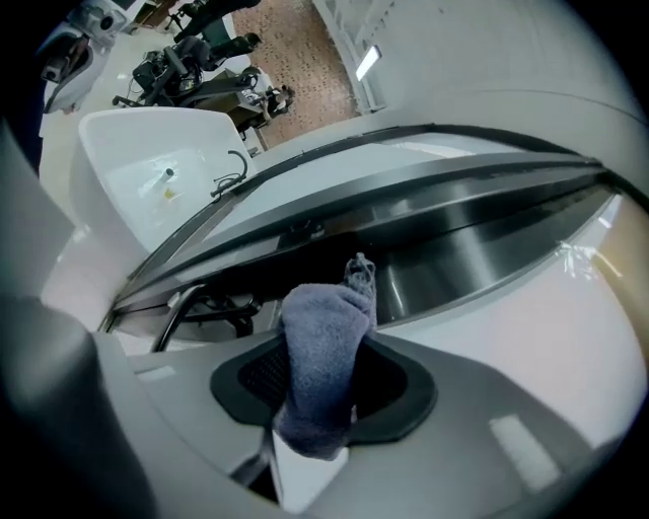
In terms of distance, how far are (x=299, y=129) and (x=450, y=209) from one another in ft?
12.439

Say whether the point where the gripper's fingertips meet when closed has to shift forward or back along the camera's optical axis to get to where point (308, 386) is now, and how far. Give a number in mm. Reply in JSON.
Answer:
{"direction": "back", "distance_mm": 28}

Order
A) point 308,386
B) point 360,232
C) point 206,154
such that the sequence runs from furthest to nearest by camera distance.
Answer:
point 206,154 → point 360,232 → point 308,386

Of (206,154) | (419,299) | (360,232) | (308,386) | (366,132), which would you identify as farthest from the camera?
(366,132)

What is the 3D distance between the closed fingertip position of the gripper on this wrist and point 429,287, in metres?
0.097

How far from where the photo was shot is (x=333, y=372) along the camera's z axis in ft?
0.264

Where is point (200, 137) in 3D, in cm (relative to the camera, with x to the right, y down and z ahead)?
(-120.3, -113.4, 102.6)

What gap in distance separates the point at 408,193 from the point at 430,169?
0.059 metres

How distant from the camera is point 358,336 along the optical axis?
0.087 m

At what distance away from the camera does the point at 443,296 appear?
0.329 feet

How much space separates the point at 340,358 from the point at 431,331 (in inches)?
2.86

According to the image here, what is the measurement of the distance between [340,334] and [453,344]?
3.39 inches

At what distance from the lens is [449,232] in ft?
0.442

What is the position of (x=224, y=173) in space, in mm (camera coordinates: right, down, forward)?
(-1015, -817, 1304)

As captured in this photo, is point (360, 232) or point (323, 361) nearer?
point (323, 361)

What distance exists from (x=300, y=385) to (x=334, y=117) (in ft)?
13.011

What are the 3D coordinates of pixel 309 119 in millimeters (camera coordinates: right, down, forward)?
(-302, -2892, 2660)

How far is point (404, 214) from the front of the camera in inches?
5.41

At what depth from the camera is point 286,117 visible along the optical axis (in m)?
2.620

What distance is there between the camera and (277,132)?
9.091 feet

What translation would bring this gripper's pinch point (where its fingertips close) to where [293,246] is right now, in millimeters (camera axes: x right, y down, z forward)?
(-24, -60, 47)

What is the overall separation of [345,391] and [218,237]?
0.268 m

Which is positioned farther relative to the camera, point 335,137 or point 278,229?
point 335,137

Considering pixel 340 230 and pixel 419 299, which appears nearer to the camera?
pixel 419 299

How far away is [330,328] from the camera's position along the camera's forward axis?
0.086 m

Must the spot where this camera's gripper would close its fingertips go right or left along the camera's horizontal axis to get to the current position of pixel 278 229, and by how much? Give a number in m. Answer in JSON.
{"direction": "left", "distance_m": 0.050}

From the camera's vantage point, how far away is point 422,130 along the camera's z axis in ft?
3.918
